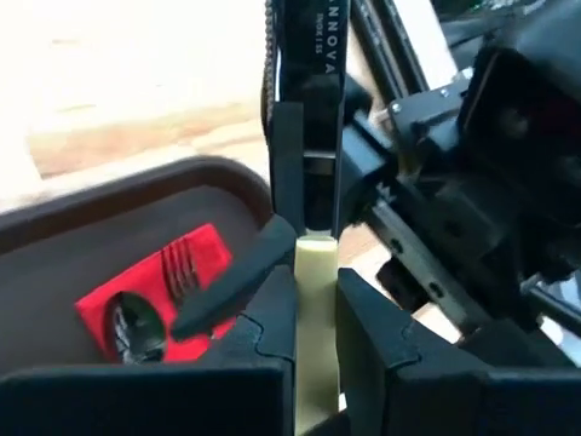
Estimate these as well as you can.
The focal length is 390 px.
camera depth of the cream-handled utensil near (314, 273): 9.5cm
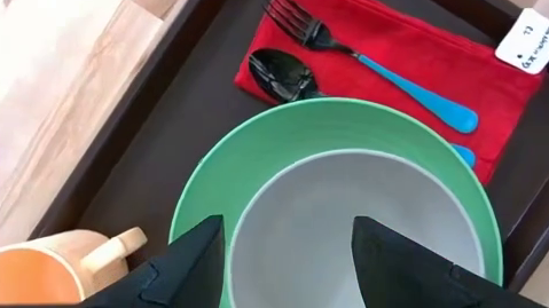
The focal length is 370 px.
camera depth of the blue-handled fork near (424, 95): 31.6cm
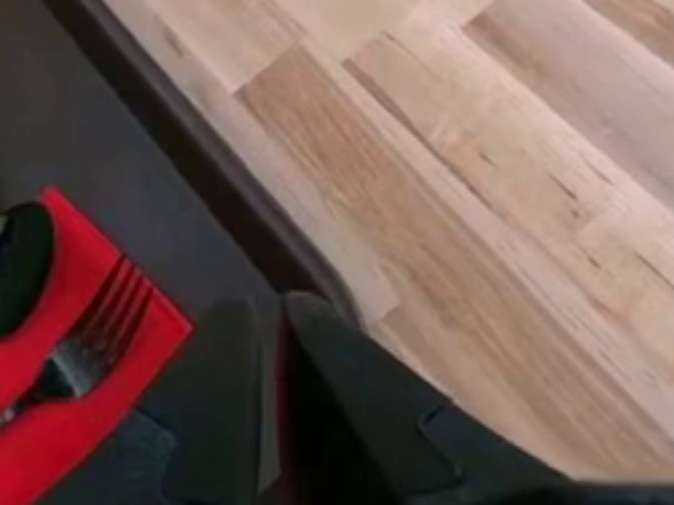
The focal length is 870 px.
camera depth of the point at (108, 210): 36.4cm
